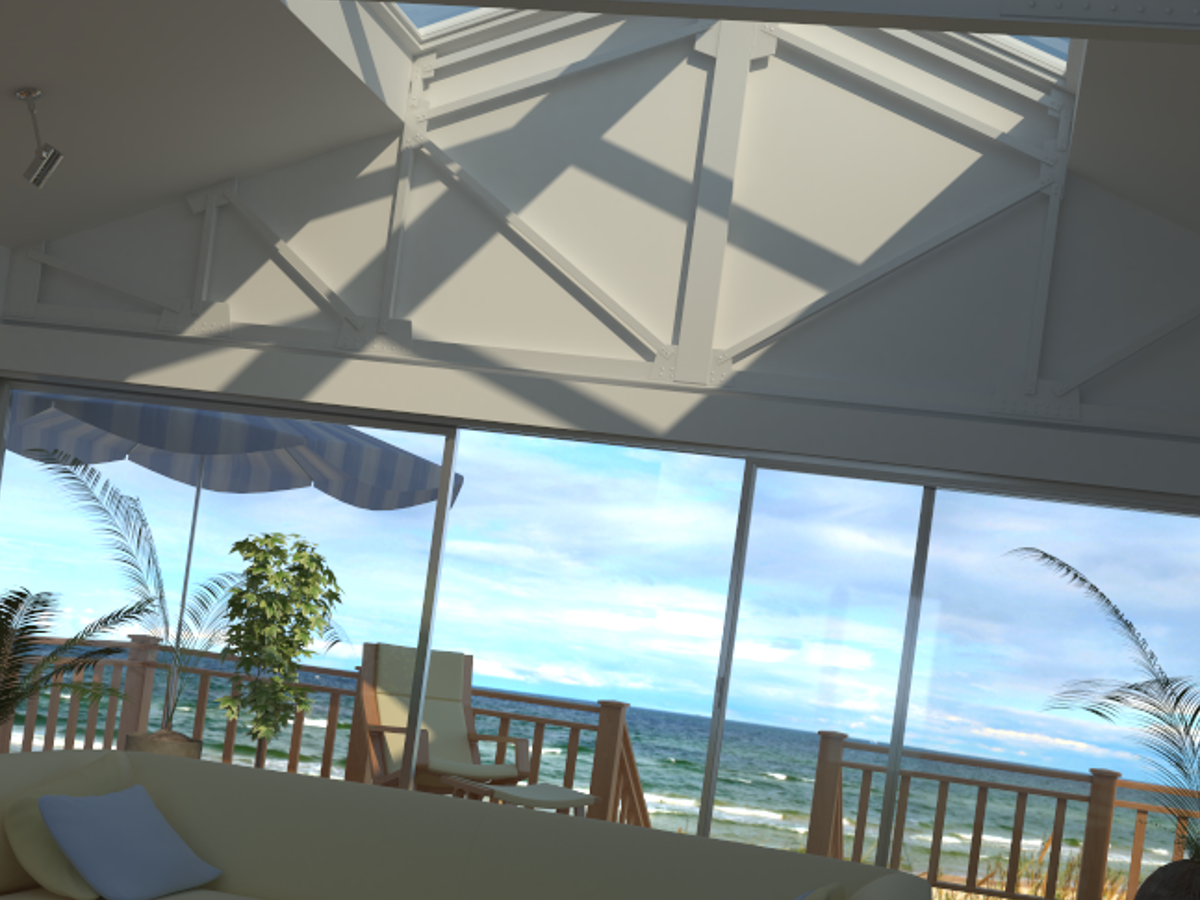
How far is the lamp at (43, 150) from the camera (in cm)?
610.6
